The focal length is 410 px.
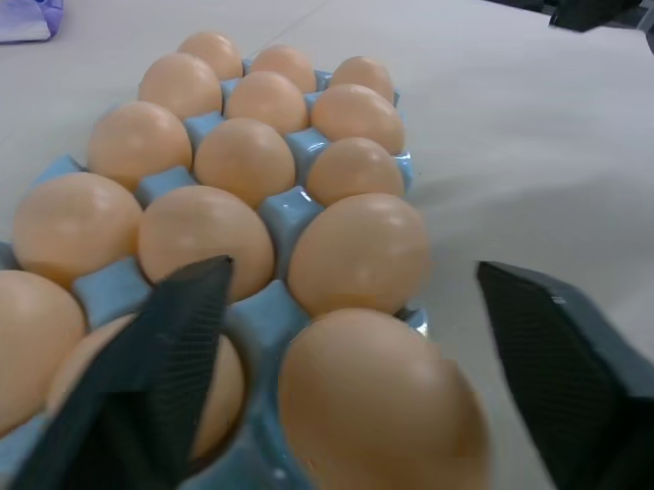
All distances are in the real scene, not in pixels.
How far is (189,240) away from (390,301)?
0.206ft

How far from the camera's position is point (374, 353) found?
8.4 centimetres

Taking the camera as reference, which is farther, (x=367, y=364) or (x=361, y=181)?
(x=361, y=181)

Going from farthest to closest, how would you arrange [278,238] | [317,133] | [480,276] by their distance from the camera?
[317,133], [278,238], [480,276]

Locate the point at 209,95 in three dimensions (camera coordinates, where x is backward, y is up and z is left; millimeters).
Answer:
(-206, 78, 59)

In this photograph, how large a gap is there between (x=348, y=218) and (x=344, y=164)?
0.156 feet

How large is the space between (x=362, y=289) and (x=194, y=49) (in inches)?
7.62

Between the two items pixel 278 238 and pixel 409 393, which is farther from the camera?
pixel 278 238

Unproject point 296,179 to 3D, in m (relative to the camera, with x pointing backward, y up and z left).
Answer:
(-0.173, 0.030, 0.012)

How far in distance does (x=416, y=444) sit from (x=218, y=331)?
47 millimetres

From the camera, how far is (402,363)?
0.268 ft

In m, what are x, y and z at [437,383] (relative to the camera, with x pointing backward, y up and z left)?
(-0.079, -0.027, -0.022)

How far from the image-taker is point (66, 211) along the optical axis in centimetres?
13.0

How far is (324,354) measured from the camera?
0.087 meters

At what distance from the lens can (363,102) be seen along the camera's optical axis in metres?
0.191

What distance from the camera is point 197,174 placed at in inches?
6.38

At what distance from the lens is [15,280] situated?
114 millimetres

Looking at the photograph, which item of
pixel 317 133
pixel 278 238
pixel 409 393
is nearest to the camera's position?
pixel 409 393

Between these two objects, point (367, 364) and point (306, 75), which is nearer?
point (367, 364)

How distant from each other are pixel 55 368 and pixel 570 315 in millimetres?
121

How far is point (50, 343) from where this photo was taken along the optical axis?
10.7 centimetres

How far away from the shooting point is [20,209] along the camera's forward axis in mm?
133

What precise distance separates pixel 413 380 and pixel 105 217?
112 millimetres
